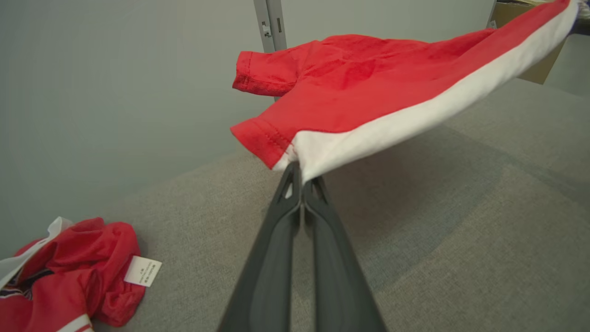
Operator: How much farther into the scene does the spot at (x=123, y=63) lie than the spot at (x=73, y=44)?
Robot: 2.2 inches.
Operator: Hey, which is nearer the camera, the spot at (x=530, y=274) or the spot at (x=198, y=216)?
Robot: The spot at (x=530, y=274).
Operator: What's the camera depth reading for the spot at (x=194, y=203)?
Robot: 10.8 inches.
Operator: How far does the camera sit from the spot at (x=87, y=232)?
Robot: 8.5 inches.
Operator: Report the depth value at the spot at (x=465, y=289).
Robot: 6.9 inches.
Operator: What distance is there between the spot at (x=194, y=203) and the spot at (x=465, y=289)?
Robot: 11.2 inches.
